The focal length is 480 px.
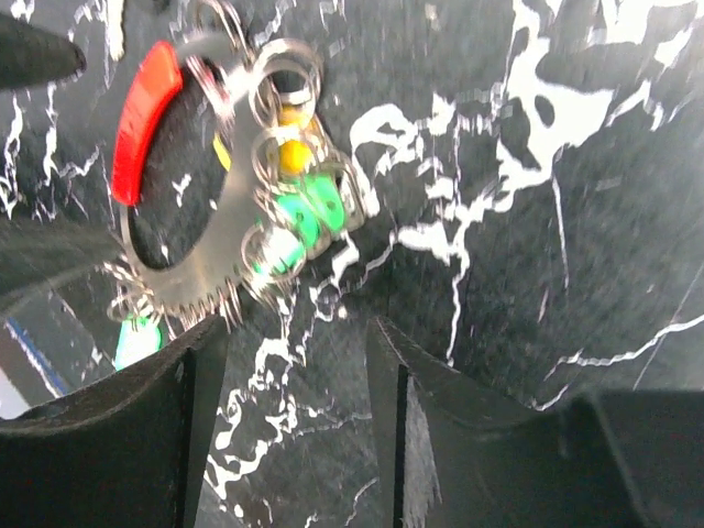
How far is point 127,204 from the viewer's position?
8.70 inches

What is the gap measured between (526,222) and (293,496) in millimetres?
166

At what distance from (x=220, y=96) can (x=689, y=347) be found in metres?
0.171

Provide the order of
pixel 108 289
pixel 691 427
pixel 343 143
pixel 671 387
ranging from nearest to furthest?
pixel 691 427 → pixel 671 387 → pixel 343 143 → pixel 108 289

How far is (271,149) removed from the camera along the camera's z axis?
158 mm

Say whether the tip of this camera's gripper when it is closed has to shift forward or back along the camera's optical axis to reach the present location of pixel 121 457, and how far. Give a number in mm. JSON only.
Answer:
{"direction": "back", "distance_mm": 84}

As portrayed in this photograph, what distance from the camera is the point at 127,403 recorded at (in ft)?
0.244

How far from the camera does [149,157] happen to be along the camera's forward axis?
21.1cm

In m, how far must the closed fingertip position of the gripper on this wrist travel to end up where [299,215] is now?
0.040

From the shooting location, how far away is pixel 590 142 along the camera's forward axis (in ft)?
0.421

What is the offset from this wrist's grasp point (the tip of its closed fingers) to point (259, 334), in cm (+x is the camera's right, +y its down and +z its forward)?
(-2.2, 1.2, 5.8)

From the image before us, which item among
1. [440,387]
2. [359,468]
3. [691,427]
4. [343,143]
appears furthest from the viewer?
[359,468]

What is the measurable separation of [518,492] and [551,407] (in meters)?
0.114

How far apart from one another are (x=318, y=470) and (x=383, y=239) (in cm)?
11.2

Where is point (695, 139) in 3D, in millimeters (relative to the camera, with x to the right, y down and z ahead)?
(81, -30, 118)

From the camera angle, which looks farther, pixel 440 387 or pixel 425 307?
pixel 425 307

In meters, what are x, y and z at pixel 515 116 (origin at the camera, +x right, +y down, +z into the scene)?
(0.045, -0.041, 0.135)

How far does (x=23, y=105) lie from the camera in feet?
0.818

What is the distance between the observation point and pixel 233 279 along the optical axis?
0.190 metres

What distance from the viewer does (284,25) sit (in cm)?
16.2

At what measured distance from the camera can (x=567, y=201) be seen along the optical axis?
13.4cm

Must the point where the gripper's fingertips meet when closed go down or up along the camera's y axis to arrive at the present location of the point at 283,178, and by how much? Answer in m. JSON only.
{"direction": "up", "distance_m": 0.048}

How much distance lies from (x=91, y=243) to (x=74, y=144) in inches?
4.80

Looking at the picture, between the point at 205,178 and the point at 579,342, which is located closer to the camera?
the point at 579,342

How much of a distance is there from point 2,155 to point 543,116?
0.302 m

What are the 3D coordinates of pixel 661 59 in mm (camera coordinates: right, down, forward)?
(73, -48, 117)

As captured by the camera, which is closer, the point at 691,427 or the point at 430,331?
the point at 691,427
